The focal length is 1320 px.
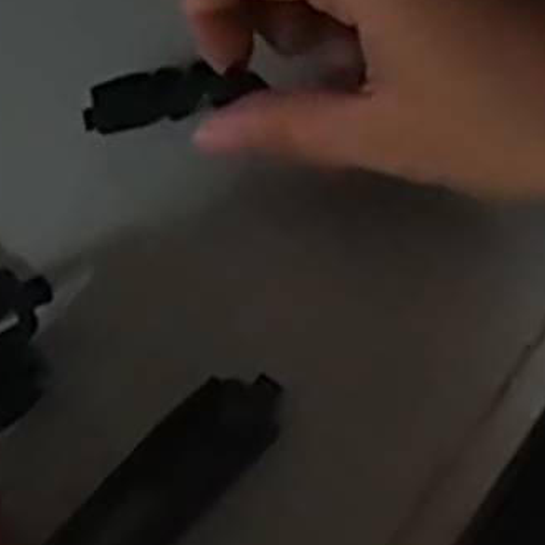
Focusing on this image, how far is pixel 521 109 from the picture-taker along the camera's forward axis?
0.952 ft

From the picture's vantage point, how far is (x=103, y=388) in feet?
1.068

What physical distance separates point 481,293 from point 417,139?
0.054 metres

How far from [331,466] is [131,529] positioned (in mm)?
49

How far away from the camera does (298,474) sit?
0.318 meters

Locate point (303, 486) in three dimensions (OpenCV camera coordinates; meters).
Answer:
(0.007, 0.050, 0.317)

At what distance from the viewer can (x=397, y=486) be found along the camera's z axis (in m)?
0.317

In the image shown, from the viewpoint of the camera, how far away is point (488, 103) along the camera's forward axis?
11.47 inches

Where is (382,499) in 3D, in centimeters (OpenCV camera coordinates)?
(2.6, 5.3, 31.5)

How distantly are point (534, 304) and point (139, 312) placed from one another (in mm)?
99

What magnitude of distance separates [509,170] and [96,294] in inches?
4.29

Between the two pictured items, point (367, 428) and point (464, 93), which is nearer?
point (464, 93)

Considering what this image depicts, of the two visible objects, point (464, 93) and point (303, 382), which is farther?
point (303, 382)

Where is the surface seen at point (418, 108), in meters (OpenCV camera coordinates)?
(0.033, -0.037, 0.295)

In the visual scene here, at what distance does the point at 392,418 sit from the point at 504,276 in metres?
0.047

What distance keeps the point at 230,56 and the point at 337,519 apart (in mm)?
113

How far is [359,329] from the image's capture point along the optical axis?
1.088 feet

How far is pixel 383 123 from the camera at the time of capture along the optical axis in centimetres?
29.9

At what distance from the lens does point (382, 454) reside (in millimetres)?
320

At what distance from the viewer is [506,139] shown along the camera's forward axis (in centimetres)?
29.5
